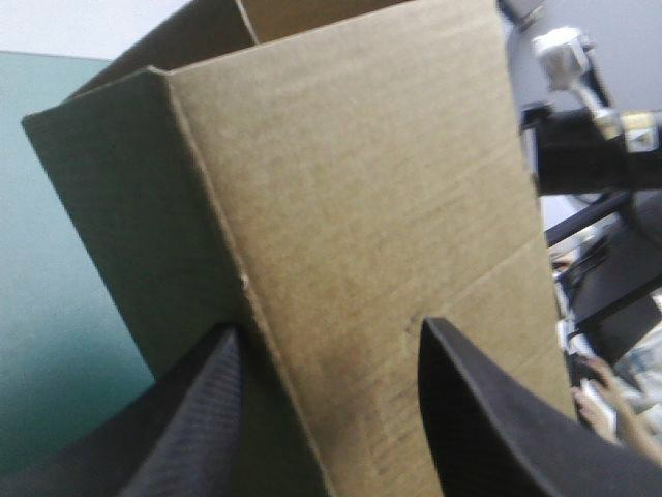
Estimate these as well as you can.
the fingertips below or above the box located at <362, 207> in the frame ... below
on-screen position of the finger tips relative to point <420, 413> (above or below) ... above
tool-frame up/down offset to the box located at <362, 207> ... 31 millimeters up
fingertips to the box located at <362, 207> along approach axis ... 19 millimeters
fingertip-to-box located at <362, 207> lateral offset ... 7 millimeters right
